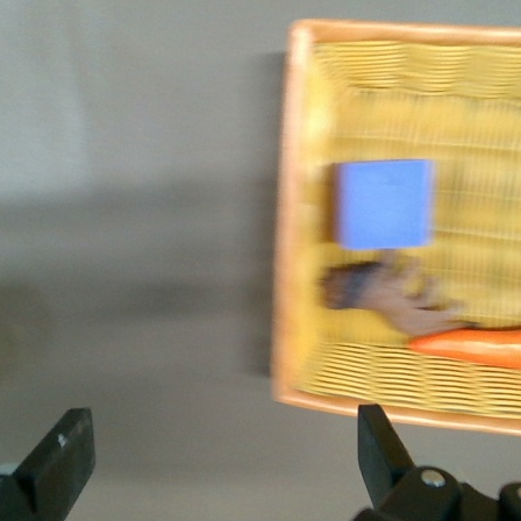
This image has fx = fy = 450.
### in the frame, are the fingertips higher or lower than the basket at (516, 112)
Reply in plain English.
The fingertips are lower in the frame.

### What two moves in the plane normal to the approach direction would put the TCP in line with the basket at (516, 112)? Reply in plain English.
0.220 meters to the right and 0.145 meters up to line up with the basket at (516, 112).

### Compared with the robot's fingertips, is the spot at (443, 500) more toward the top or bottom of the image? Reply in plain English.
The spot at (443, 500) is nearer the bottom of the image than the robot's fingertips.

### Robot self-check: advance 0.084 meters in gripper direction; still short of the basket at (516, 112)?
Yep.

